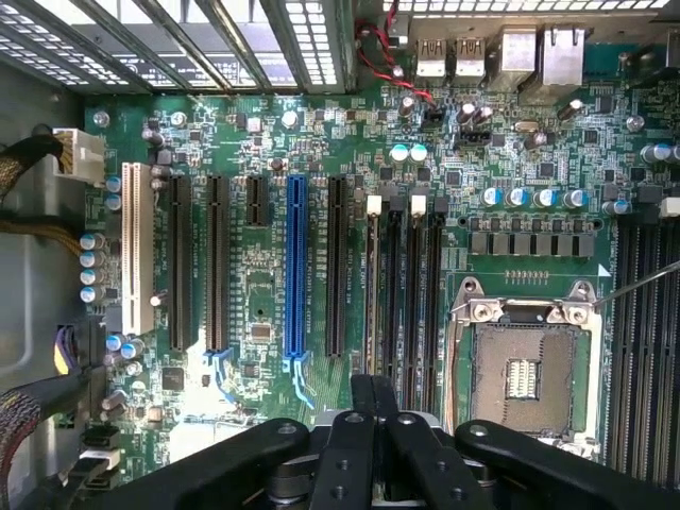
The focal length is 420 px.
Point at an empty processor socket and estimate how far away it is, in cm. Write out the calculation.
Pixel: (528, 373)
Opposite edges: (475, 376), (572, 380)
Apparent size = sqrt((572 - 475)^2 + (380 - 376)^2) = 97 px
Physical size: about 4.9 cm
Depth = focal length * physical size / apparent size = 420 * 4.9 / 97 = 21.2 cm
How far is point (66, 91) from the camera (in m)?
0.211
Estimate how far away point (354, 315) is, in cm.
21.6
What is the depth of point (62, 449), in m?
0.218
